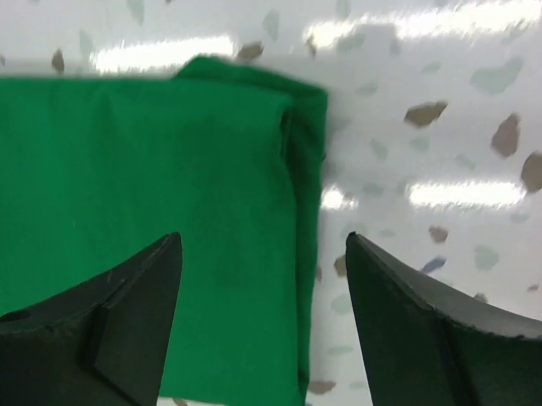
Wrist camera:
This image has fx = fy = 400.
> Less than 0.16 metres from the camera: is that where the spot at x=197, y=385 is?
No
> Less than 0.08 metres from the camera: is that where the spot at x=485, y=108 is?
No
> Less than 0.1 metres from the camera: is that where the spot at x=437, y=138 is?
No
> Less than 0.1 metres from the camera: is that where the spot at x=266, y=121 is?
No
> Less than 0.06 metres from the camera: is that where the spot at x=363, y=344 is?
No
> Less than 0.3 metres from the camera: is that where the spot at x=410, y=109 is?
Yes
